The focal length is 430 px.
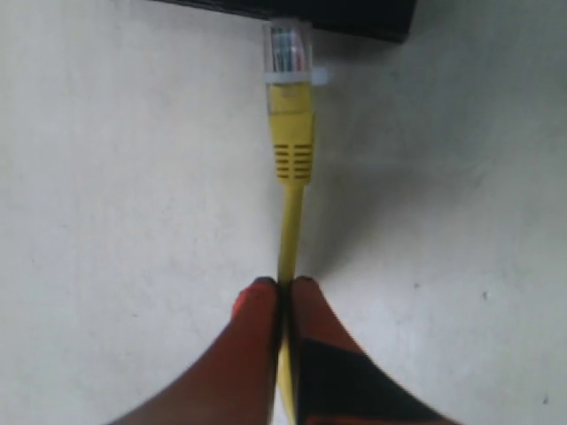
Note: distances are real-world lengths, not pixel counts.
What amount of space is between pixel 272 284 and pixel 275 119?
4.1cm

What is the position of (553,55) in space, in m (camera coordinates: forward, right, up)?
(0.110, 0.068, 0.034)

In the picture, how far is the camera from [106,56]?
0.141 meters

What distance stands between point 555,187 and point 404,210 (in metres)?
0.039

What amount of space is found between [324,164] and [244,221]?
33 millimetres

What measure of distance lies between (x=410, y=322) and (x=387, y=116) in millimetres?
63

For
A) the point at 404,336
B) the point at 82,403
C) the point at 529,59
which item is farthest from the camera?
the point at 82,403

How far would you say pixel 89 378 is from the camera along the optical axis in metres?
0.169

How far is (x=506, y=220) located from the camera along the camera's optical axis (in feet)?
0.396

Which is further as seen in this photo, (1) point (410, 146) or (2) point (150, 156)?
(2) point (150, 156)

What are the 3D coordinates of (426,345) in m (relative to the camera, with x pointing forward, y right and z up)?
(0.134, 0.044, -0.047)

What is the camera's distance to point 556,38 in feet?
0.359

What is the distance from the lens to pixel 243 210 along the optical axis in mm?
140

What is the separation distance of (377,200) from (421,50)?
4.3cm

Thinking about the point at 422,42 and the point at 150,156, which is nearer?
the point at 422,42

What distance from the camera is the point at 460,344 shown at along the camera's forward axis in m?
0.131

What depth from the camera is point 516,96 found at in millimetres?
114

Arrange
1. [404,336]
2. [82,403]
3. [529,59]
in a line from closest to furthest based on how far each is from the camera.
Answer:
[529,59] → [404,336] → [82,403]

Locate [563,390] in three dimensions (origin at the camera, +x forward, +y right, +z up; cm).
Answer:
(12.7, 8.1, -5.7)

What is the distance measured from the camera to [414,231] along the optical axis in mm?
127

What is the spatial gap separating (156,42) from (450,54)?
0.086m

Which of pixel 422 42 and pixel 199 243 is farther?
pixel 199 243

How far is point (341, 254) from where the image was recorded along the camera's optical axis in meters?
0.134
